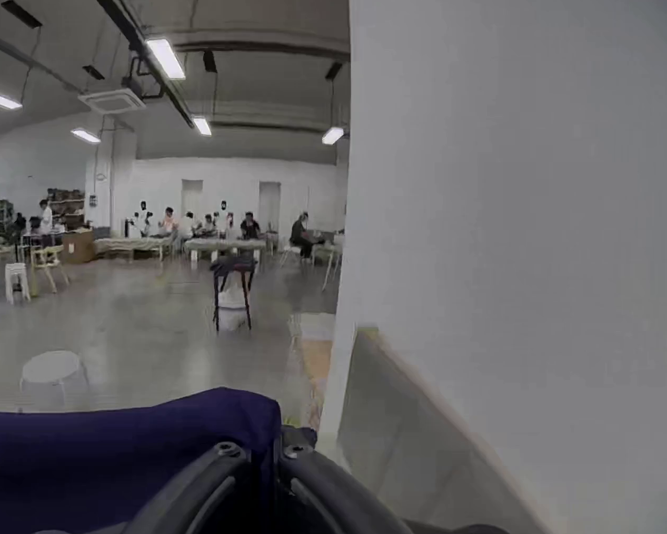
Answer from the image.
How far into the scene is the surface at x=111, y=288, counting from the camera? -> Roughly 367.8 cm from the viewpoint.
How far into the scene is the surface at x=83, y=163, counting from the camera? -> Roughly 569.2 cm from the viewpoint.
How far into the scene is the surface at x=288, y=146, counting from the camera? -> Roughly 744.6 cm from the viewpoint.
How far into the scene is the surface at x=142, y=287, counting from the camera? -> Roughly 391.3 cm from the viewpoint.
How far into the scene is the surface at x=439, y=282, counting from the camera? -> Roughly 57.0 cm from the viewpoint.
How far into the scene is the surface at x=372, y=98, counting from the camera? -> Roughly 94.3 cm from the viewpoint.
